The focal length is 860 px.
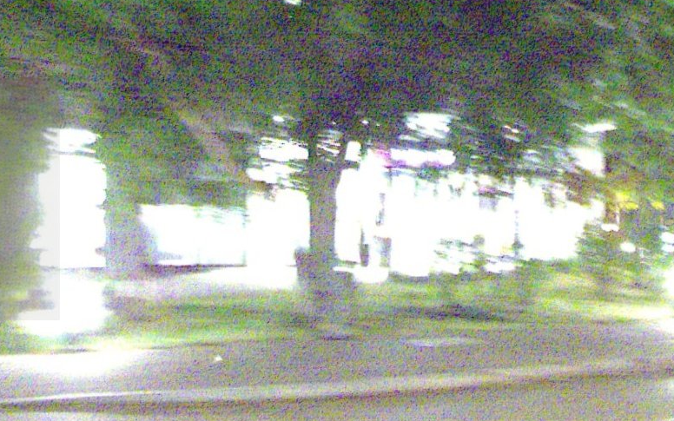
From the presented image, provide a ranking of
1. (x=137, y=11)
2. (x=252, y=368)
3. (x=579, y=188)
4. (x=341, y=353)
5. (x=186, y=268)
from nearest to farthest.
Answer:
(x=252, y=368) → (x=341, y=353) → (x=137, y=11) → (x=579, y=188) → (x=186, y=268)

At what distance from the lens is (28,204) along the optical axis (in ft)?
71.3

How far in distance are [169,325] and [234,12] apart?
162 inches

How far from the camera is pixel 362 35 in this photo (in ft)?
34.6

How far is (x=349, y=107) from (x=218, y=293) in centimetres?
652

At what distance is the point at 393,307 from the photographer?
39.9ft

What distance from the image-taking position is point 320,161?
9991 mm

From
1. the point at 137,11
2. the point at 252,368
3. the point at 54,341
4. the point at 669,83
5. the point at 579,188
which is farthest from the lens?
the point at 579,188

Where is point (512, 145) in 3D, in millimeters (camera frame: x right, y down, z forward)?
(2397, -850, 11533)

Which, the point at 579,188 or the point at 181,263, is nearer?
the point at 579,188

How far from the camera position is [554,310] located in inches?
488

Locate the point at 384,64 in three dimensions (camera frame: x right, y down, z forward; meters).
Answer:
(0.69, -1.97, 12.10)

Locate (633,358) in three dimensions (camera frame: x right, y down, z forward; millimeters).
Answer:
(3369, 1605, 9407)

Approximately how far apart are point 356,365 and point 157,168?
586 centimetres

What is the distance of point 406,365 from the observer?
27.0 ft

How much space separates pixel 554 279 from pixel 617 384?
10.4m

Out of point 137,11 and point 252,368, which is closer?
point 252,368

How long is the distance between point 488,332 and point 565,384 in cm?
224

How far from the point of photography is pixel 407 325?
34.8 ft

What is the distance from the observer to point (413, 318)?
11.1 metres

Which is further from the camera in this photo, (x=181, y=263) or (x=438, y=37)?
(x=181, y=263)

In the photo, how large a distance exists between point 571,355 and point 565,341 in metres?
0.46

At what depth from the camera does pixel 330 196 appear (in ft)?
34.2
